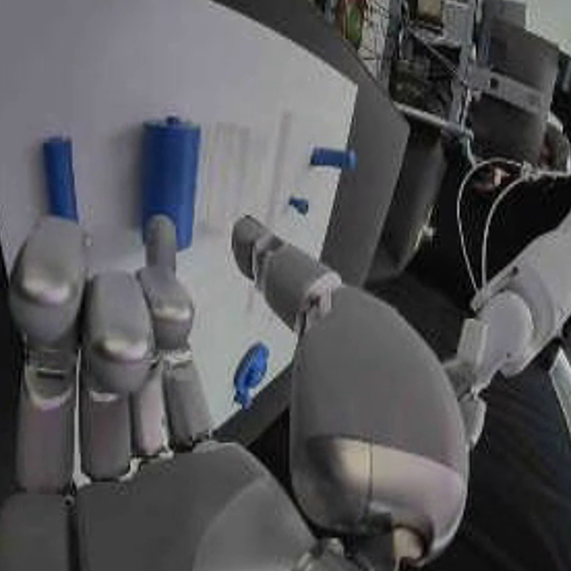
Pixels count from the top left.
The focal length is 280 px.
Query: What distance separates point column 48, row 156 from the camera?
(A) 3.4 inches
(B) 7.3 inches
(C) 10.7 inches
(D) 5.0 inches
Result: A
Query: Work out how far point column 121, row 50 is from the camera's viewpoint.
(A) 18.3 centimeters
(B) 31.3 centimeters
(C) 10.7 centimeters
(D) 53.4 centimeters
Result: C
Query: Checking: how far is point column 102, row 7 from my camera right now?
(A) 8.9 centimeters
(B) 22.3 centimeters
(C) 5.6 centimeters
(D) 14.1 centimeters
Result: A
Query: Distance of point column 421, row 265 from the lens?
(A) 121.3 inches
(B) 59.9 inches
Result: A
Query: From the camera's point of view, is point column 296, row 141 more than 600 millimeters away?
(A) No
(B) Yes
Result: A
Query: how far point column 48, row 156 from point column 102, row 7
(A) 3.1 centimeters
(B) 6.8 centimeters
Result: B
